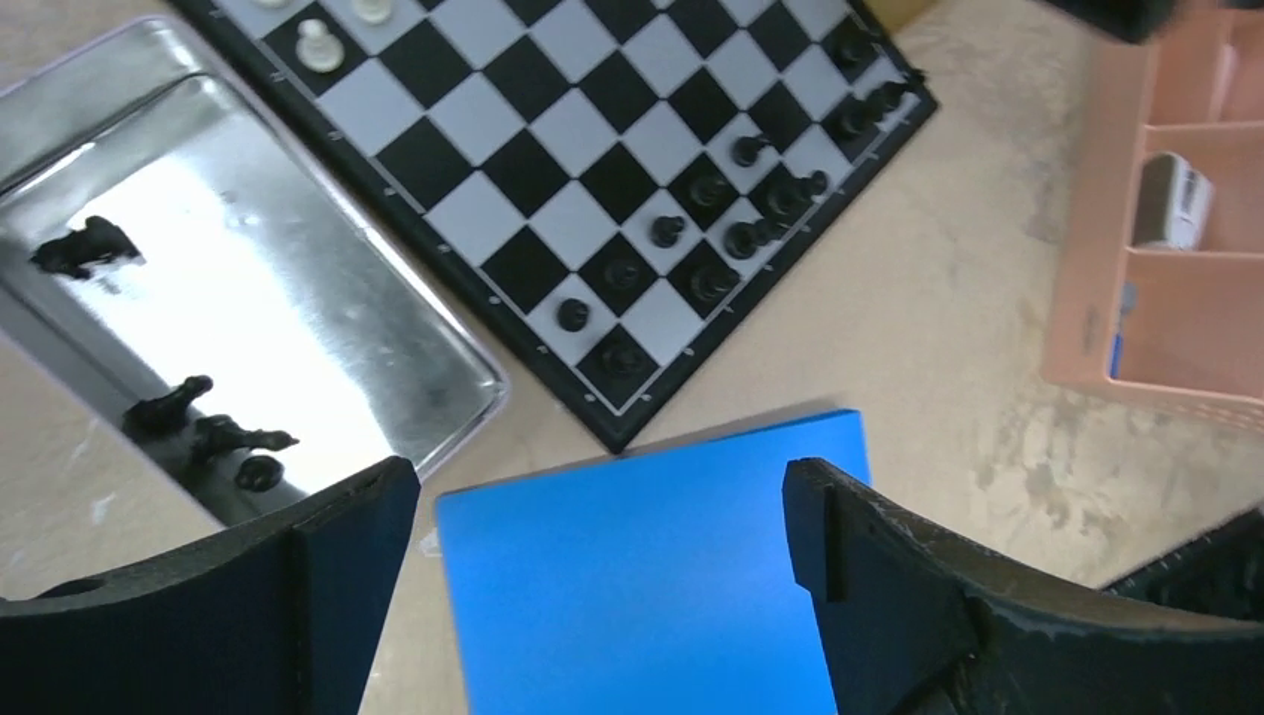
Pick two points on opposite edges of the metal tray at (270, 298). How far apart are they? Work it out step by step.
Actual size ≈ 12.4 cm
Edge pixels: (88, 402), (330, 179)
Size in pixels = √((330 − 88)² + (402 − 179)²) = 329 px
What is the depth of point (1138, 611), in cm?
6.4
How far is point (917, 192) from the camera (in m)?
0.387
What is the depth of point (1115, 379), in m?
0.407
